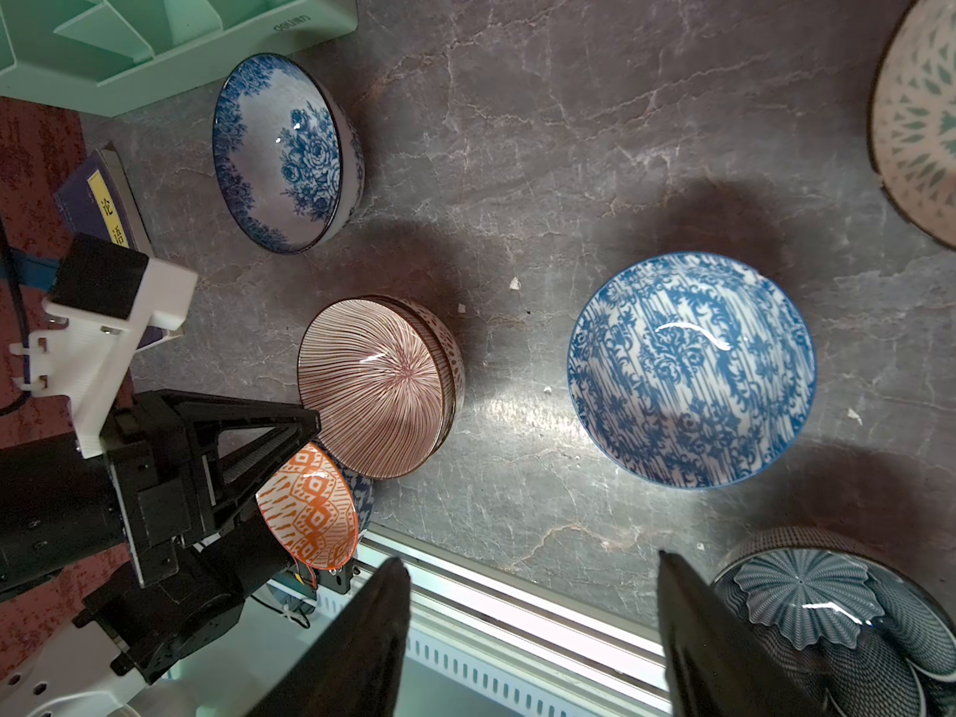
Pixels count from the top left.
In the wrist cam, what up/down offset separates the end effector's pointing axis from the blue-white rose-print ceramic bowl at x=285, y=140?
8.5 cm up
Would the gripper have to move left or right to meet the blue-white rose-print ceramic bowl at x=285, y=140?
left
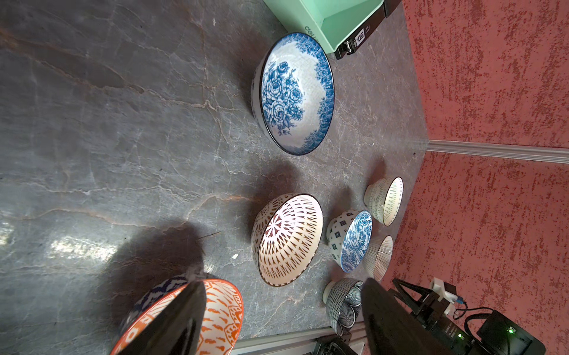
Would the gripper have to move left or right to meet the blue-white floral bowl at x=342, y=233?
right
